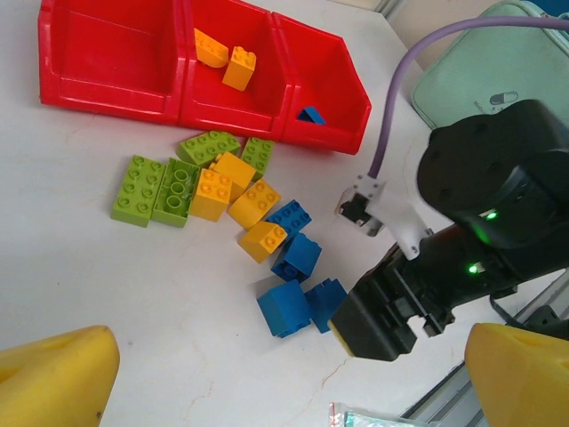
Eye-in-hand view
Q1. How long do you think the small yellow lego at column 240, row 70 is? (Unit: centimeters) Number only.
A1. 4.6

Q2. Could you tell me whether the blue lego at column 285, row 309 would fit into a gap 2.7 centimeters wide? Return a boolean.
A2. false

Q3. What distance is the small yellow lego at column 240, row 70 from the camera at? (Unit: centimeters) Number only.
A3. 44.4

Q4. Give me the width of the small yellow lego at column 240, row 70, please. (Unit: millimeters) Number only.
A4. 32

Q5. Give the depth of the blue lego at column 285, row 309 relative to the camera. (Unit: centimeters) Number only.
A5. 31.1

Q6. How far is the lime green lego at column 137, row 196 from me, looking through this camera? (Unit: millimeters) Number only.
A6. 310

